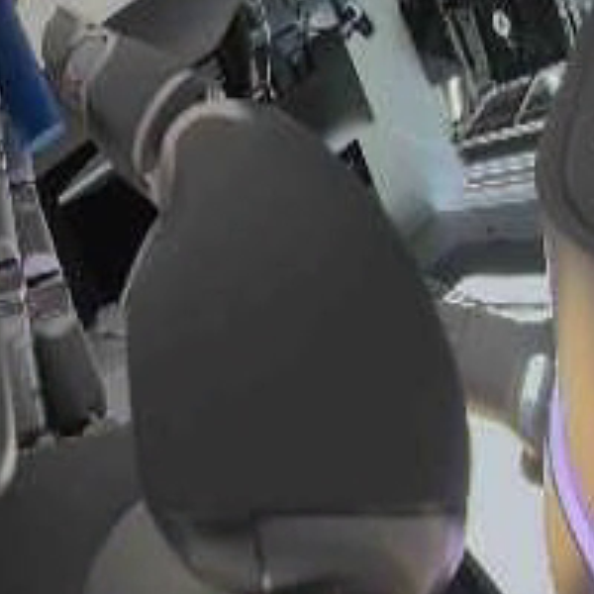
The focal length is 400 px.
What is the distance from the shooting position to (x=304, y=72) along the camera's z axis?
59.64 inches

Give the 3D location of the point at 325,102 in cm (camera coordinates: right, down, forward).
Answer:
(13.8, -59.7, 154.7)

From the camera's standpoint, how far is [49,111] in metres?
0.095

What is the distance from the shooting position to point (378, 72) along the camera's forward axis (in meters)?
3.024

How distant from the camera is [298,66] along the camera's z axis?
1507 millimetres

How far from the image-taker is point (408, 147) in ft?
10.847

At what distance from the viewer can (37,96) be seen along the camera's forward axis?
3.63 inches

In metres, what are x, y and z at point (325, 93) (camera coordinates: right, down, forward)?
(0.141, -0.626, 1.543)

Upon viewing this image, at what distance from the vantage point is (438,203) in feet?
11.681

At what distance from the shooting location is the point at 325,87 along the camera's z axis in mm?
1538

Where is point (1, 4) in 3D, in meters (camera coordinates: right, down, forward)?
(-0.083, -0.070, 0.081)

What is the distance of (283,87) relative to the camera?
1507 mm
